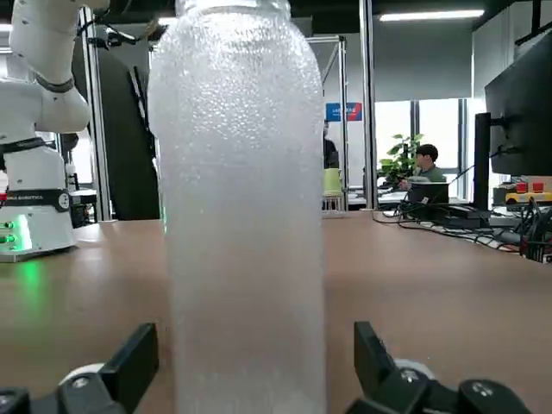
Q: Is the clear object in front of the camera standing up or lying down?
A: It is standing upright on the table.
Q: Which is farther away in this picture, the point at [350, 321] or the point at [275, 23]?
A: point at [350, 321]
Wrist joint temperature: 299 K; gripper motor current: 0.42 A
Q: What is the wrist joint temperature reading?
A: 299 K
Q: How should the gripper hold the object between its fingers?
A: Gently, around its sides, without squeezing hard.
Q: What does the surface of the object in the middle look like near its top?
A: It is covered in small, shiny bumps or droplets.
